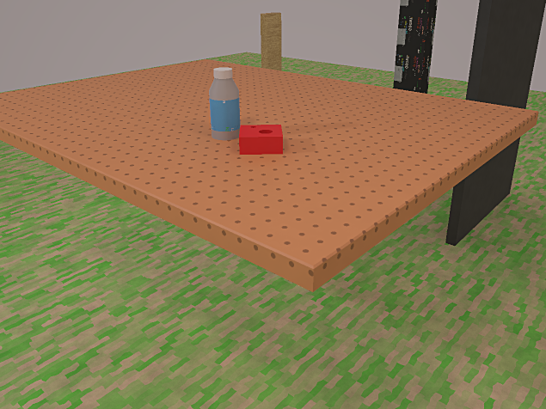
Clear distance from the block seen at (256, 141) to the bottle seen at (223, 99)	0.7 inches
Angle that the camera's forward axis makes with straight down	64 deg
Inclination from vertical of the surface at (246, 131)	90 deg
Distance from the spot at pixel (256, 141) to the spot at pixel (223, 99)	3.9 inches
